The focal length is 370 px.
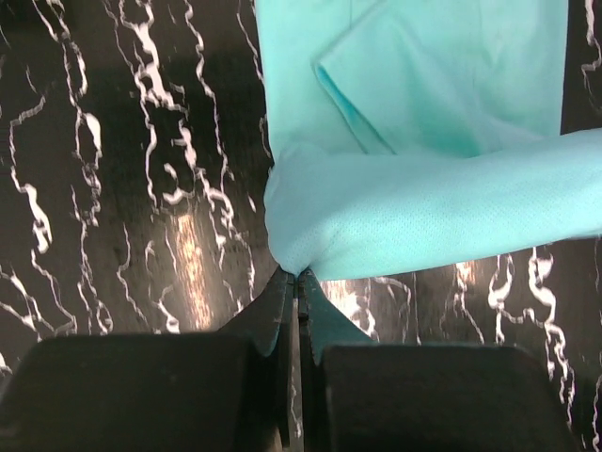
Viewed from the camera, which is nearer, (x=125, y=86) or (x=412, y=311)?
(x=125, y=86)

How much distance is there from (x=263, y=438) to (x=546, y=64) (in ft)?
1.148

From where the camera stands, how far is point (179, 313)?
308 millimetres

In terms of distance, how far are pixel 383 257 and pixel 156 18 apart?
0.253m

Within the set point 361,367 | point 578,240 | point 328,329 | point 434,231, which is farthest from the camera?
point 578,240

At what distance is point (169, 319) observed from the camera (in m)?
0.308

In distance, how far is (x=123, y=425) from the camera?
0.029m

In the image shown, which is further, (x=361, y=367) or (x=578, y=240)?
(x=578, y=240)

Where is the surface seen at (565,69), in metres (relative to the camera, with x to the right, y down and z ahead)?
(0.219, -0.133, 0.301)

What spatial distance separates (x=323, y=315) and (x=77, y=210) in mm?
271

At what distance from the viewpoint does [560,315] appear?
0.337 metres

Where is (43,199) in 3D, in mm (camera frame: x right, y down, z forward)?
(-203, -24, 285)

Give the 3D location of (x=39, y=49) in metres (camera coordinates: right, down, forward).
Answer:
(-0.195, -0.133, 0.268)

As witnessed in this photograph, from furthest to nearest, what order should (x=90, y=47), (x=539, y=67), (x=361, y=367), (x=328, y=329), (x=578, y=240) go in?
(x=578, y=240) → (x=539, y=67) → (x=90, y=47) → (x=328, y=329) → (x=361, y=367)

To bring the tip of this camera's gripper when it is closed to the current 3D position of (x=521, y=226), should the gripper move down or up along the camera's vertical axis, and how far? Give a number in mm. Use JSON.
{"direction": "up", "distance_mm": 21}

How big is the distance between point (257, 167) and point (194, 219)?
0.218 feet

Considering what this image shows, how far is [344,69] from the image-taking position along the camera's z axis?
0.282m

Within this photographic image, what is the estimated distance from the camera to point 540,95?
11.65 inches

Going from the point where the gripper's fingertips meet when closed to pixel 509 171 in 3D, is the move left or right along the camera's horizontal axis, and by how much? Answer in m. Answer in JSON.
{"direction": "right", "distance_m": 0.088}

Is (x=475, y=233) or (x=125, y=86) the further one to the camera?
(x=125, y=86)

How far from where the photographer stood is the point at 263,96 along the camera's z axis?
28.6 centimetres

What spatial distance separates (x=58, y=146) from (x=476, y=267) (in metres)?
0.358

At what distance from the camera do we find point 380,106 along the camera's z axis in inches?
11.27

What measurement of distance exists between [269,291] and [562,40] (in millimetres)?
330

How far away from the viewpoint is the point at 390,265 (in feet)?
0.493

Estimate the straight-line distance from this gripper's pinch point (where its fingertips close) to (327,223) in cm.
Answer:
2.5

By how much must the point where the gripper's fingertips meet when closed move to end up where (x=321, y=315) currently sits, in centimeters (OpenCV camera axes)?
(0.7, 0.3, -5.7)
